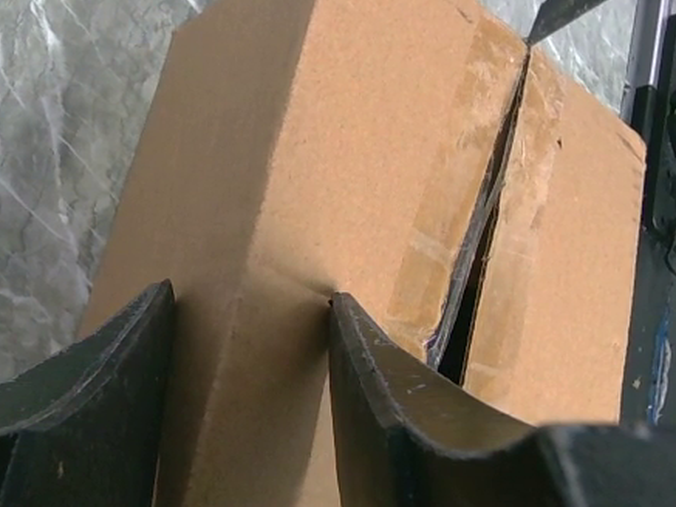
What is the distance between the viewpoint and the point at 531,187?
0.19 meters

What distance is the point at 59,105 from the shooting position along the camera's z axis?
20.0cm

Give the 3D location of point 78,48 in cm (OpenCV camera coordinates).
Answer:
(-9.3, -7.3, 20.5)

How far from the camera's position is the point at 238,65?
0.520ft

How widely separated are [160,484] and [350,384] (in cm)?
5.1

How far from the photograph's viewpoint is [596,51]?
17.66 inches

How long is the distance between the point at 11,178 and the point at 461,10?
150 millimetres

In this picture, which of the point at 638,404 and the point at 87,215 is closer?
the point at 87,215

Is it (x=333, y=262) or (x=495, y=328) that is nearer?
(x=333, y=262)

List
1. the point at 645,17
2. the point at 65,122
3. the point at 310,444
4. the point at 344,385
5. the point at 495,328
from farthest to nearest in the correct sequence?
the point at 645,17
the point at 65,122
the point at 495,328
the point at 310,444
the point at 344,385

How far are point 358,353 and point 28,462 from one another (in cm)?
5.6

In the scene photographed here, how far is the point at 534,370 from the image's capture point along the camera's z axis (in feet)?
0.62

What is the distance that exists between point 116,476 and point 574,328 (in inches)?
6.09

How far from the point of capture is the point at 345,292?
0.478ft

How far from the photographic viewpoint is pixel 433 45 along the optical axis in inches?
6.55

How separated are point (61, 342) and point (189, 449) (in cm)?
10.0

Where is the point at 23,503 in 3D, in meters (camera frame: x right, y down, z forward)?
(-0.033, 0.026, 0.061)

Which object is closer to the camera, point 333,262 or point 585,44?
point 333,262

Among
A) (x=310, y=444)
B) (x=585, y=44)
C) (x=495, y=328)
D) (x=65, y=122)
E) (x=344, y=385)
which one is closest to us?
(x=344, y=385)

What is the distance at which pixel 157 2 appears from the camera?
0.23 m

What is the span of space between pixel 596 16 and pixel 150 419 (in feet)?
1.48

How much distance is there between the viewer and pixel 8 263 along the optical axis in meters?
0.19

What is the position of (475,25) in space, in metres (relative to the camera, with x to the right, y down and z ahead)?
(0.040, -0.066, 0.178)
